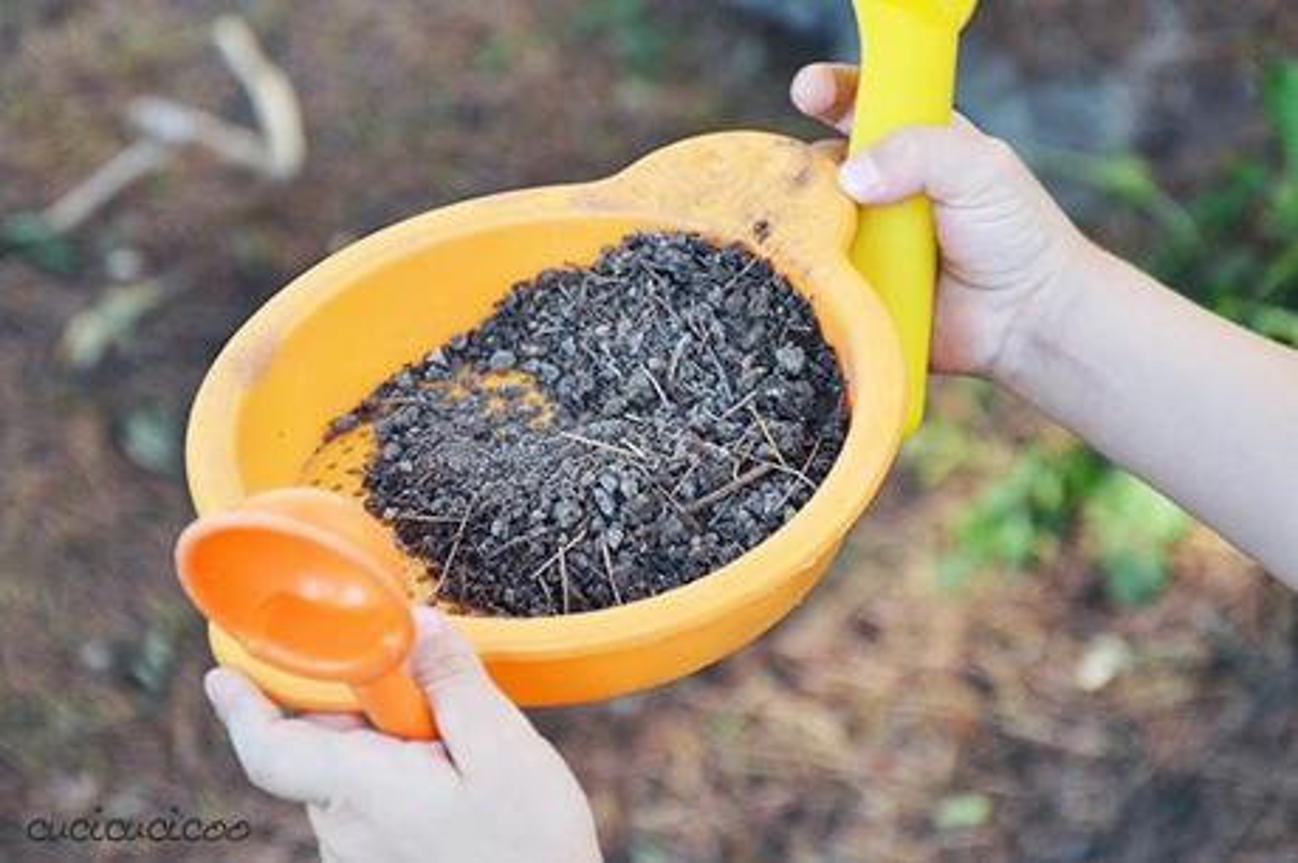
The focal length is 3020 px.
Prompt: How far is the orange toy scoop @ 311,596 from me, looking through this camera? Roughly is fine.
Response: Looks like 69 centimetres.

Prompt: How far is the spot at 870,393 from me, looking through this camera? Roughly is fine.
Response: Looks like 77 centimetres.

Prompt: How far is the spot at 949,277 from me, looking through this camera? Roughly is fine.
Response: Looks like 89 centimetres.

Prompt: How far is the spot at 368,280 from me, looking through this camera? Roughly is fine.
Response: Looks like 81 centimetres.

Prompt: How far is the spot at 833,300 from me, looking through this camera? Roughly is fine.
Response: Looks like 80 centimetres.

